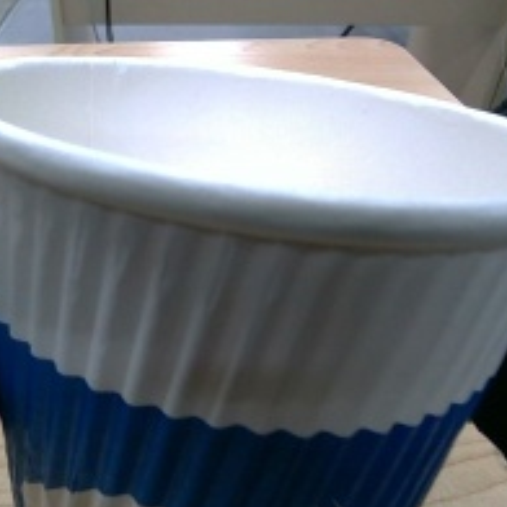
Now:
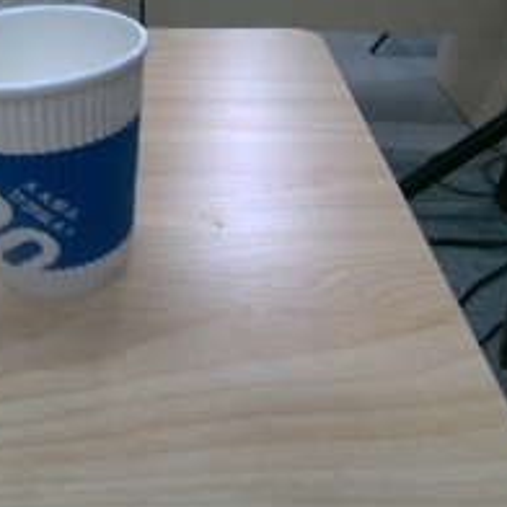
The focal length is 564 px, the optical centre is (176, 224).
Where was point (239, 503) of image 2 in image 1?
out of view
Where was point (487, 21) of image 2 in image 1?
[470, 11]
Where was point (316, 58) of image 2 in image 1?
[417, 79]
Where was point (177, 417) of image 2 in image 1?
out of view
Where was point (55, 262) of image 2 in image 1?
out of view
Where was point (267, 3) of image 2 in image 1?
out of view
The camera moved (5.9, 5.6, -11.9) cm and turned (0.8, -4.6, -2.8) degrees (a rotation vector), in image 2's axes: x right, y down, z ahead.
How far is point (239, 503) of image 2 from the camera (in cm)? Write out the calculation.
In image 1: out of view, so can't triangulate
Depth by eye: about 15.3 cm
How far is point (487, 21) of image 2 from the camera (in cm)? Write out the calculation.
In image 1: (470, 11)
Lens distortion: small
With the camera's turn undone = (470, 11) rotated by (-0.8, 4.6, 2.8) degrees = (539, 26)
Disparity in x = 539 - 487 = 52 px
Pixels from centre = 539 - 176 = 363 px
Depth = (focal length * move right - pixels from centre * move ahead) / disparity = (564 * 5.9 - 363 * (-11.9)) / 52 = (3327.6 - (-4319.7)) / 52 = 7647.3 / 52 = 147.1 cm
